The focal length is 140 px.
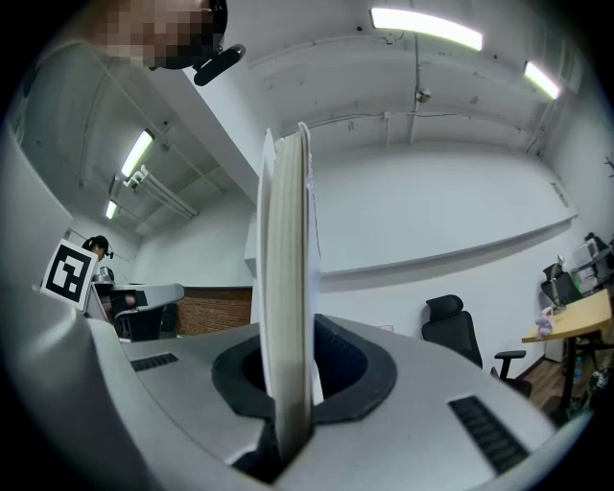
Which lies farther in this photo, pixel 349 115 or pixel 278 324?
pixel 349 115

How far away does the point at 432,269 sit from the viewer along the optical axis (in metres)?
1.034

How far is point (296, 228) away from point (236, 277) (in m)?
1.626

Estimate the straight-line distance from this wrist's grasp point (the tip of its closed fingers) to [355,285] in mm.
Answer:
1208

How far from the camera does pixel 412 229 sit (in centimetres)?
108.6

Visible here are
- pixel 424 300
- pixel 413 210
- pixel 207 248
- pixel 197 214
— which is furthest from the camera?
pixel 197 214

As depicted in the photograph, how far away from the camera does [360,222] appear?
1.268 m

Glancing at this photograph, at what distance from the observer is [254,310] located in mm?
1176

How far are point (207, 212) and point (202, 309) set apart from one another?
1638 mm

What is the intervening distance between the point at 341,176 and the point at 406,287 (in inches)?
52.83

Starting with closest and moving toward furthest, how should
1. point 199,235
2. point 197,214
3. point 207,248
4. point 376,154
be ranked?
1. point 376,154
2. point 207,248
3. point 199,235
4. point 197,214

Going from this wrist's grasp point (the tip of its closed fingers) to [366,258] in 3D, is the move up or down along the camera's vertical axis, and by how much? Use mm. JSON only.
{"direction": "down", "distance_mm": 66}

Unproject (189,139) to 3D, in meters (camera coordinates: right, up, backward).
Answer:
(-1.714, 1.505, -1.463)

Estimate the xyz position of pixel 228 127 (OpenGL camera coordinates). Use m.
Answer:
(-0.529, 0.778, -0.739)

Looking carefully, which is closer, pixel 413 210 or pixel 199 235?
pixel 413 210

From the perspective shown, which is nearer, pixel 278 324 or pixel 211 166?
pixel 278 324

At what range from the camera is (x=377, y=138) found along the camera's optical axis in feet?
5.274

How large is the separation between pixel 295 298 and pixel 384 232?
1.276 meters

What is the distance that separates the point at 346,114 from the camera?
142.3 centimetres

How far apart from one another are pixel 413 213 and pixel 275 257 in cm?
147.9

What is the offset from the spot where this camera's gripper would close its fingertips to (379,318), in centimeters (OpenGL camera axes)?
(58.1, -55.5, -91.7)

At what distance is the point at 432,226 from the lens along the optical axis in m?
1.036

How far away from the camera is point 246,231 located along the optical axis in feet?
5.619

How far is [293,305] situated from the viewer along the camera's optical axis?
68mm

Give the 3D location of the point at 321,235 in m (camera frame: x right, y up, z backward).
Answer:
(0.125, 0.076, -1.324)

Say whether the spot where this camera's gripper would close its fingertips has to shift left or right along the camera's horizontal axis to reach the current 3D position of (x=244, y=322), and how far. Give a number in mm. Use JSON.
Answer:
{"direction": "left", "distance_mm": 672}

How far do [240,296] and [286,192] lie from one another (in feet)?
5.658
